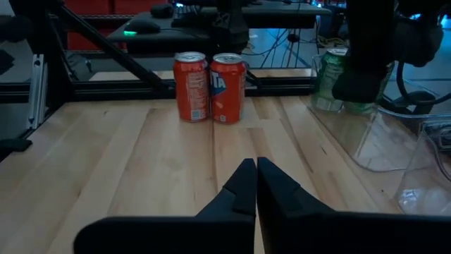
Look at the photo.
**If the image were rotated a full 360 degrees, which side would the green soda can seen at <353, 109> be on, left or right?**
Right.

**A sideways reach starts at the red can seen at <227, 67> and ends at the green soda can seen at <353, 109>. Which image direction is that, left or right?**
Right.

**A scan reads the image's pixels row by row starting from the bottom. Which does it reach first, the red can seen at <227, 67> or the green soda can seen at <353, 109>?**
The green soda can.

